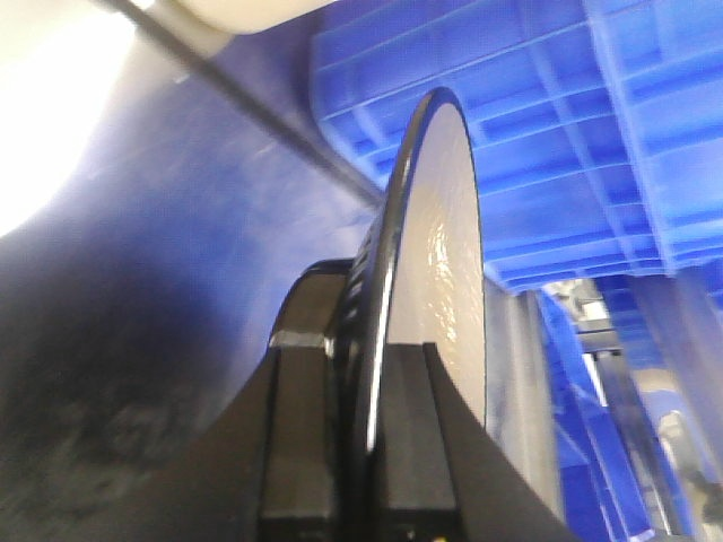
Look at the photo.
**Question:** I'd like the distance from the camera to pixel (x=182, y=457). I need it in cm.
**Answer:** 7.6 centimetres

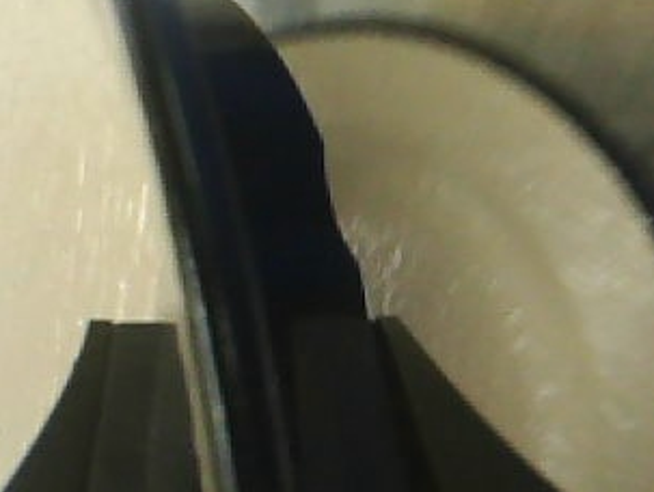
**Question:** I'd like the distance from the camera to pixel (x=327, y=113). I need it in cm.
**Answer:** 33.4 centimetres

